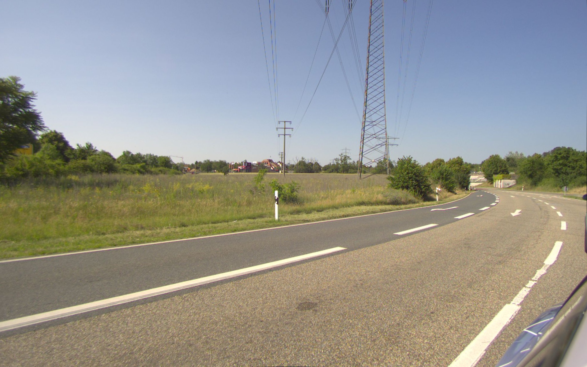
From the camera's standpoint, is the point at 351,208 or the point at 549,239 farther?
the point at 351,208

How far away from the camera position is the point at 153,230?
9.12m

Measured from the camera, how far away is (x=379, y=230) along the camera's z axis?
9.33 meters

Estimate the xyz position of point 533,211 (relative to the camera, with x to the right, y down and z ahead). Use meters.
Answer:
(13.05, 1.61, 16.22)

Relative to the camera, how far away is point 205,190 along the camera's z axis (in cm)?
2253

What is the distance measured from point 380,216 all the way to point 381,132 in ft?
190

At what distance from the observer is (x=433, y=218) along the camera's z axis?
41.2ft

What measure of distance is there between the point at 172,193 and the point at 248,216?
9652mm

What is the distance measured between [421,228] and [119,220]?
1017 centimetres

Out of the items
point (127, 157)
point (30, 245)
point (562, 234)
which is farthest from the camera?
point (127, 157)

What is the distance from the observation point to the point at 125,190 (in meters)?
20.4

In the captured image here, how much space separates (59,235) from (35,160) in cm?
3353

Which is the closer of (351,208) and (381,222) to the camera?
(381,222)

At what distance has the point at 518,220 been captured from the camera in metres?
11.9

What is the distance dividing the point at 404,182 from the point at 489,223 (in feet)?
60.4

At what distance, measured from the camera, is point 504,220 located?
12.2 meters

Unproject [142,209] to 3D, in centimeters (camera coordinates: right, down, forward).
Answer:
(-599, 115, 1235)

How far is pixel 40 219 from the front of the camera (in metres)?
9.75

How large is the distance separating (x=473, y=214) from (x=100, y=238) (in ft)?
49.8

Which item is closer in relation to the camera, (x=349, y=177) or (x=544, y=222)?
(x=544, y=222)

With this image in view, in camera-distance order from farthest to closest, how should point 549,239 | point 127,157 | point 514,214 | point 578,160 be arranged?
1. point 127,157
2. point 578,160
3. point 514,214
4. point 549,239

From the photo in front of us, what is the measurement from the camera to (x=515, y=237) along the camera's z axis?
8388 millimetres

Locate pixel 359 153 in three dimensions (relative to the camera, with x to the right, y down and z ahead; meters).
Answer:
(14.88, -5.48, 64.19)
